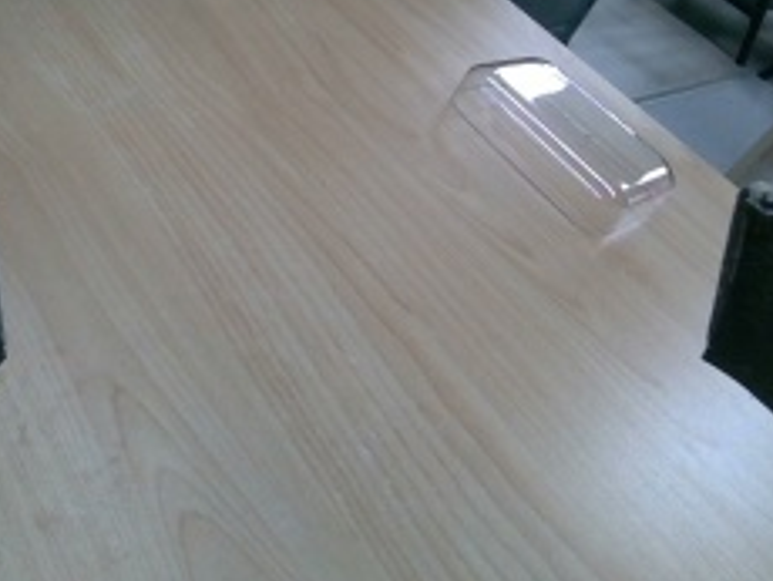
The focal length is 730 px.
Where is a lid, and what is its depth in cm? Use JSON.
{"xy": [559, 146], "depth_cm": 42.7}
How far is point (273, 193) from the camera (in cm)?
33.6
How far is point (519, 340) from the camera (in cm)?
32.2
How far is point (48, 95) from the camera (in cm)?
33.1
